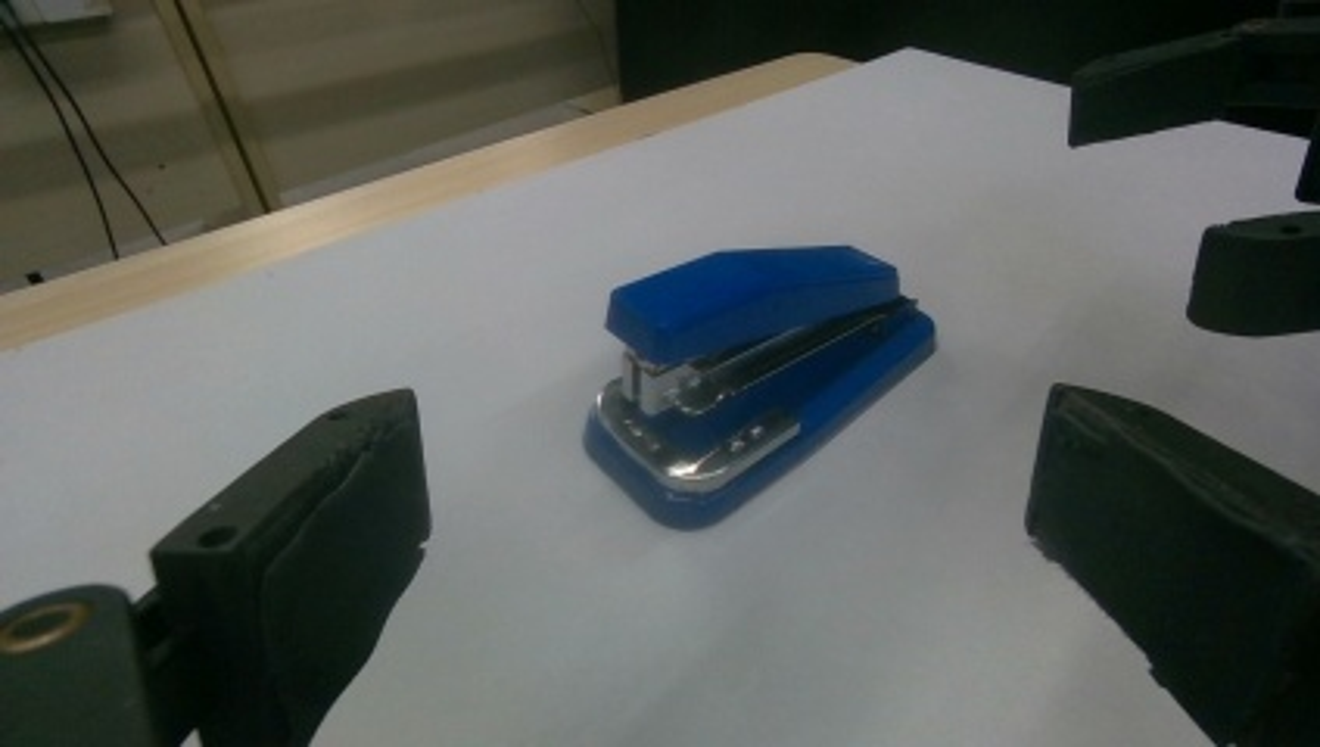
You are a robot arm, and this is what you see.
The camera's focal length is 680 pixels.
- the blue stapler at column 773, row 334 distance from lens: 20.0 cm
- the blue stapler at column 773, row 334 max extent: 11.4 cm
